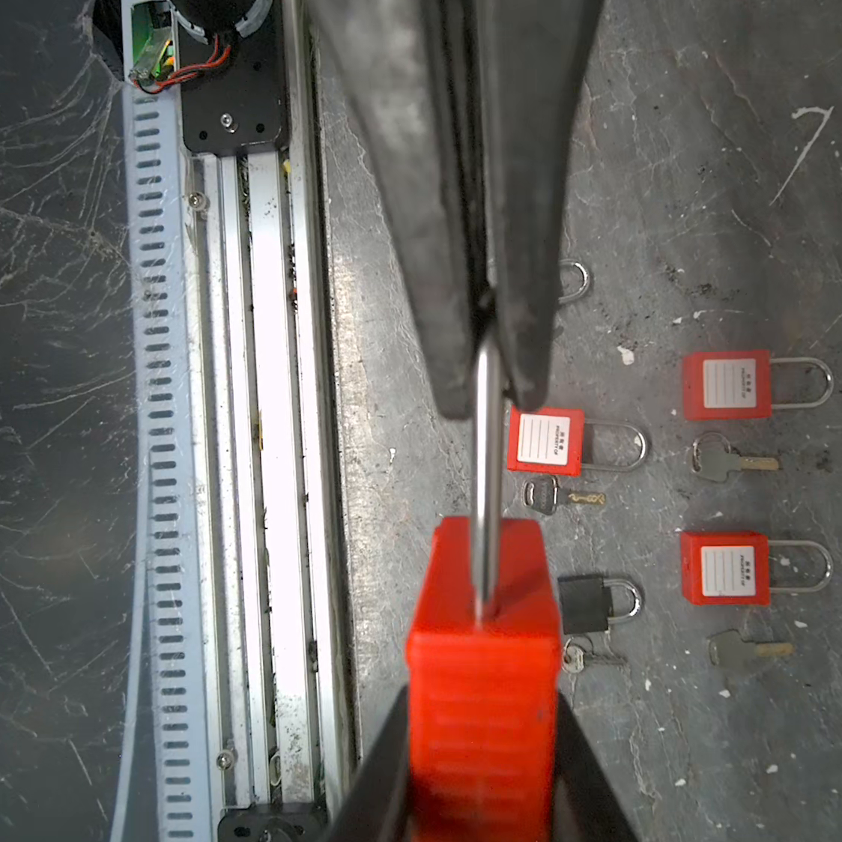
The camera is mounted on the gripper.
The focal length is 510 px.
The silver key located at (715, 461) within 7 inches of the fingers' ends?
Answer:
no
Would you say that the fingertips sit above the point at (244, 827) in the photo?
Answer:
yes
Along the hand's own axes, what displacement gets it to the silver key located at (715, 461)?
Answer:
right 5.9 inches, down 3.0 inches, forward 8.3 inches
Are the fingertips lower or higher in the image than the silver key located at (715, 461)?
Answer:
lower
